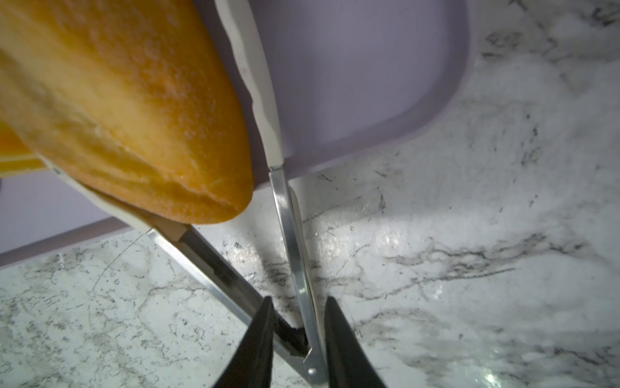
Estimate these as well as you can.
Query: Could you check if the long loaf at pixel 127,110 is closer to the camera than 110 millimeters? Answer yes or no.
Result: Yes.
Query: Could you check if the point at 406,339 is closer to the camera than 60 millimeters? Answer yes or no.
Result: No.
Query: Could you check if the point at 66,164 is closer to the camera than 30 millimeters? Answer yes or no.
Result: No.
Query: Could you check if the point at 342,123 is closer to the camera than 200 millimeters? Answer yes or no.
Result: Yes.
